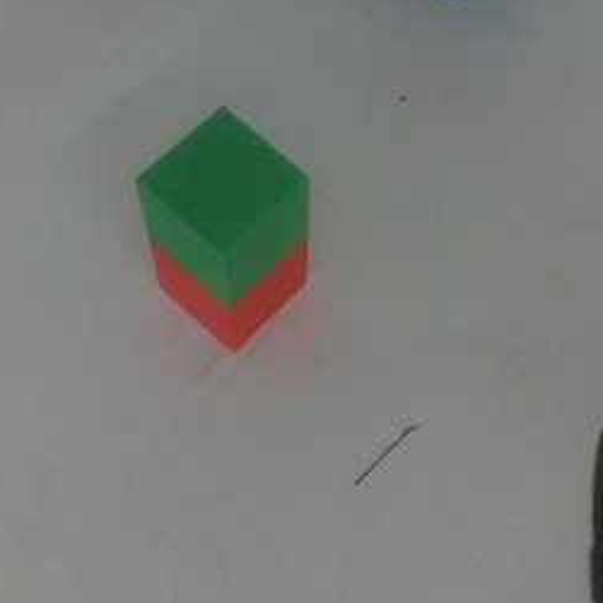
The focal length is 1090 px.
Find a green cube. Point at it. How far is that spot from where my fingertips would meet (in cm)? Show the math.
Where the fingertips would meet: pixel (272, 516), depth ≈ 11.9 cm
Green cube: pixel (223, 186), depth ≈ 42.7 cm
Forward = object depth - fingertip depth = 42.7 - 11.9 = 30.8 cm
Right of the fingertips ≈ -0.9 cm
Down from the fingertips ≈ -4.9 cm
Distance = sqrt(forward^2 + right^2 + down^2) = sqrt(30.8^2 + (-0.9)^2 + (-4.9)^2) = 31.2 cm
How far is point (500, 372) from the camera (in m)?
0.496
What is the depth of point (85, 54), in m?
0.622
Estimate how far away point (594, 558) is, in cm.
11.9
